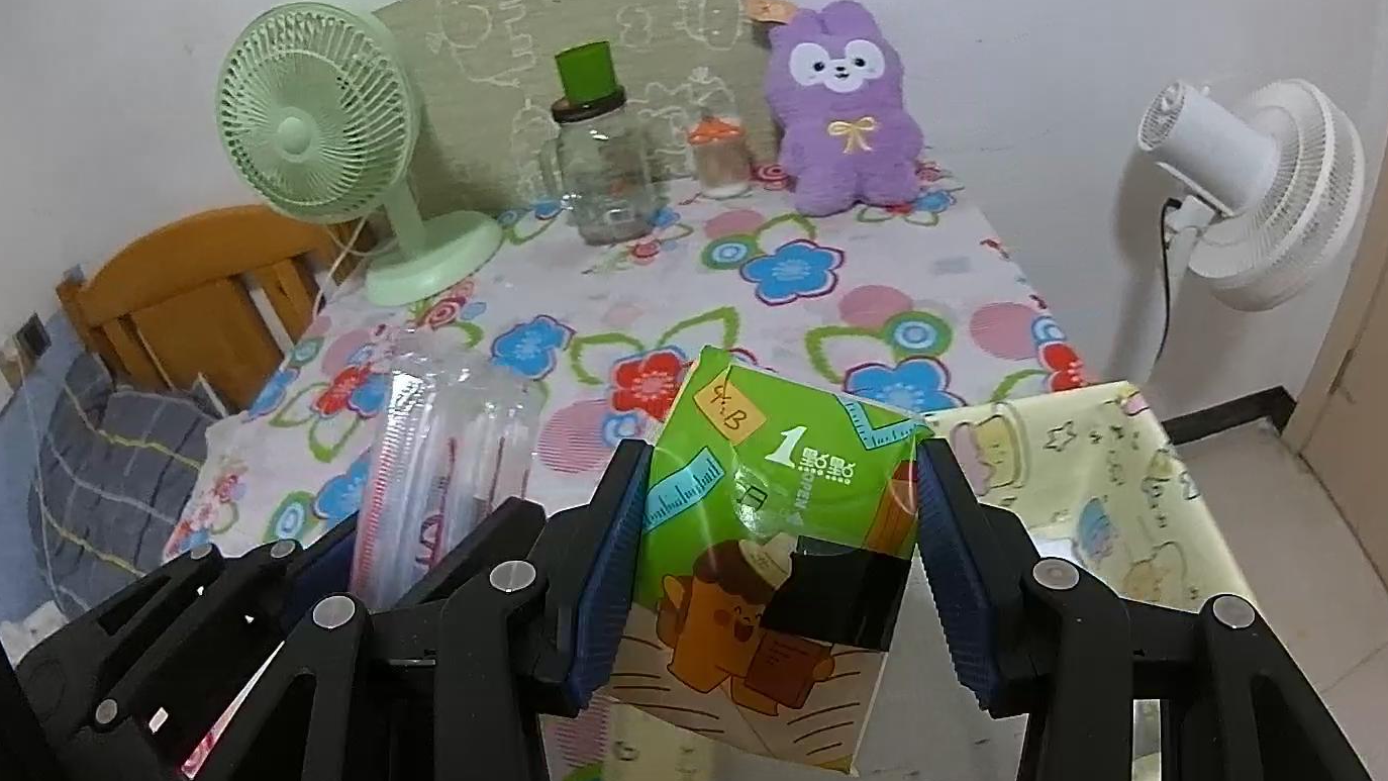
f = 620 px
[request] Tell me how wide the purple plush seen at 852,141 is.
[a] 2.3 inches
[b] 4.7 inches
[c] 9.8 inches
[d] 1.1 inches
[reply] [b] 4.7 inches
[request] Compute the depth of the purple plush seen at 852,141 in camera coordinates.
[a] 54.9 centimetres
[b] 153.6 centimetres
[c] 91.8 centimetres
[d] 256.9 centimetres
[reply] [a] 54.9 centimetres
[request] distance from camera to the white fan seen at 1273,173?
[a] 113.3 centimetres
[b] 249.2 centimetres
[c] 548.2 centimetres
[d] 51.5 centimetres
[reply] [d] 51.5 centimetres
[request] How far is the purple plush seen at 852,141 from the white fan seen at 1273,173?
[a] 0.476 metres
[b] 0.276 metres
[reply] [a] 0.476 metres
